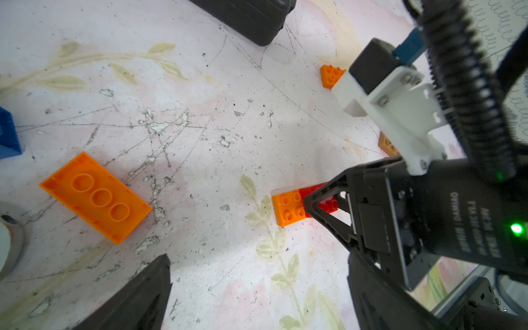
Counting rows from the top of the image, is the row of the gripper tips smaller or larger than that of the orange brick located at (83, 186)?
Larger

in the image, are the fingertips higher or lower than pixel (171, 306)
Higher

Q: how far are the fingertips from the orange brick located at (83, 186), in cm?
About 13.8cm

